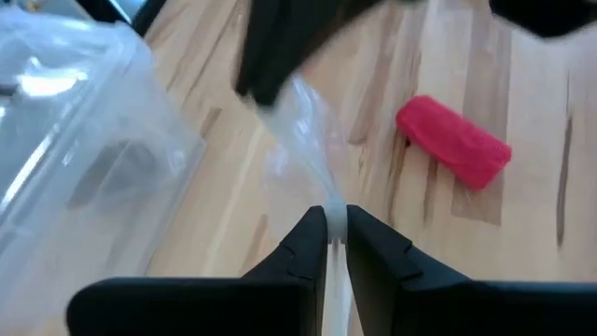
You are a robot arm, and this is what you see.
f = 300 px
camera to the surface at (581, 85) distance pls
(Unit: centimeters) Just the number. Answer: 31.4
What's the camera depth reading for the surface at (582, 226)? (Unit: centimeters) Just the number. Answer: 26.2
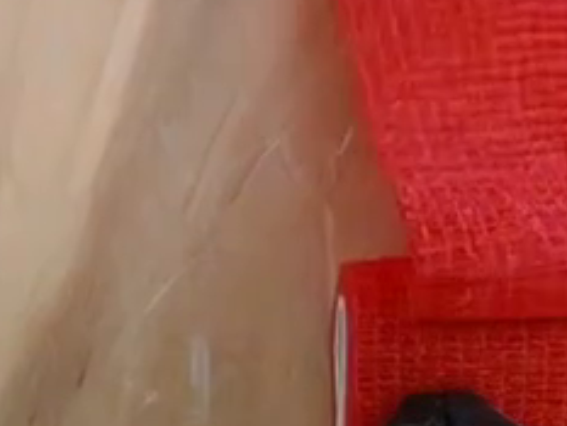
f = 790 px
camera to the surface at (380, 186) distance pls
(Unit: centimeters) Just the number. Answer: 11.8
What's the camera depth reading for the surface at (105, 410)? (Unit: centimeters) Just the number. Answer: 10.4
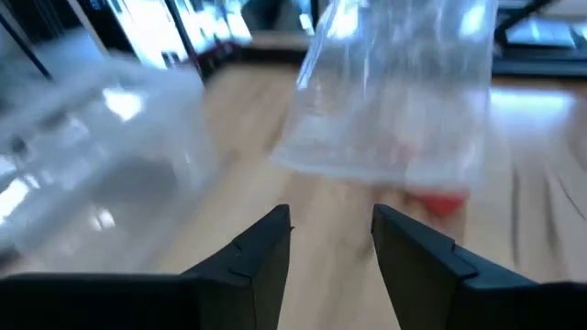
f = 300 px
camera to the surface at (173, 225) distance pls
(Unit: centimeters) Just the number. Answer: 39.7
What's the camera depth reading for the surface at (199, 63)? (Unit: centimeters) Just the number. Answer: 74.8
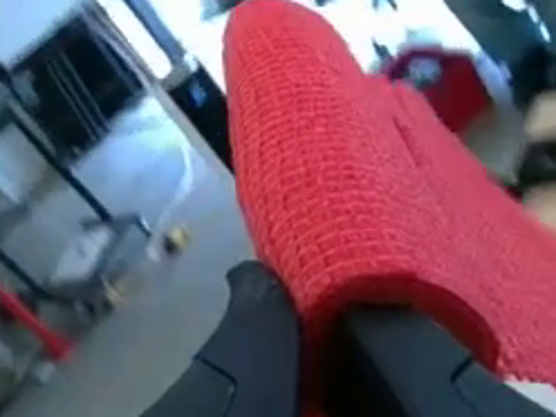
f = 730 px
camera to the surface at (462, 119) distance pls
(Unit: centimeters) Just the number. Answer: 265.3
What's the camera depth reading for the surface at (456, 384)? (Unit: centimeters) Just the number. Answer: 7.1
